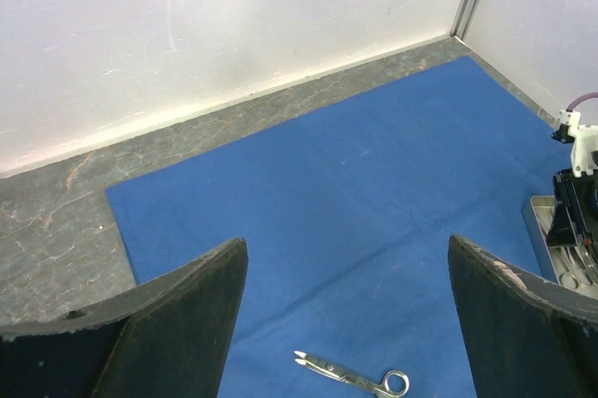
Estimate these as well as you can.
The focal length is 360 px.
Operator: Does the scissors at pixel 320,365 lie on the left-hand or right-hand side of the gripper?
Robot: left
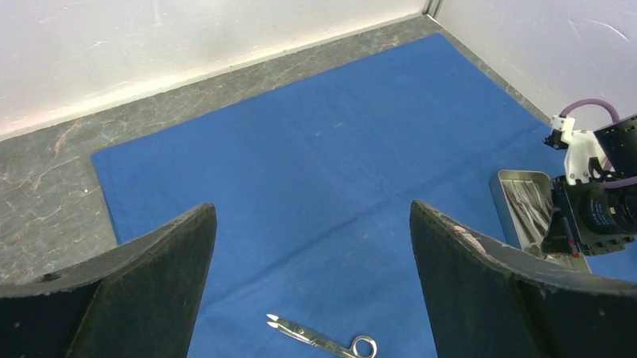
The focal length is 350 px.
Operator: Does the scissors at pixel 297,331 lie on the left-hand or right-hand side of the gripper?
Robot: left
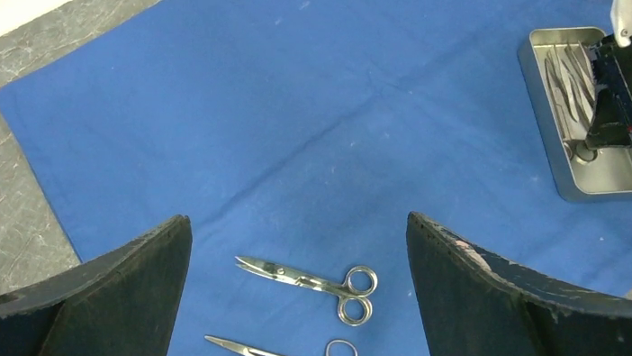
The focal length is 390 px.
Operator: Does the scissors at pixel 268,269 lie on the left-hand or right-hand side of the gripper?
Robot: left
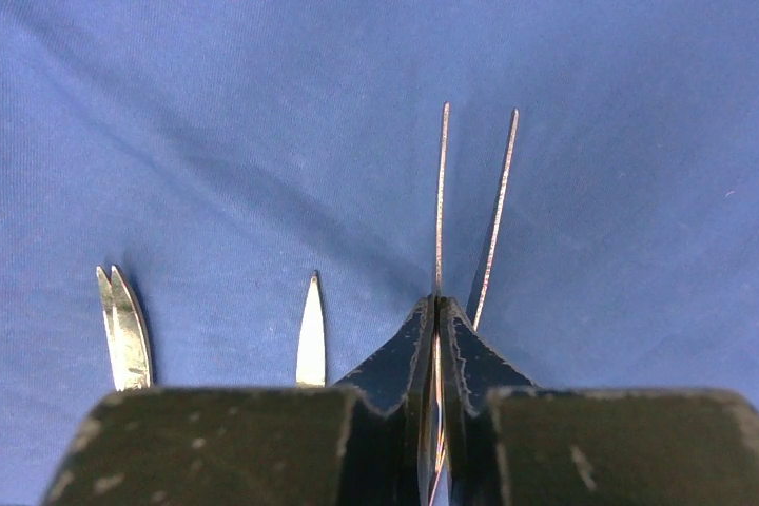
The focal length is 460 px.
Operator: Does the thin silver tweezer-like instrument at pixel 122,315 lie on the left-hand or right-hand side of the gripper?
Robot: left
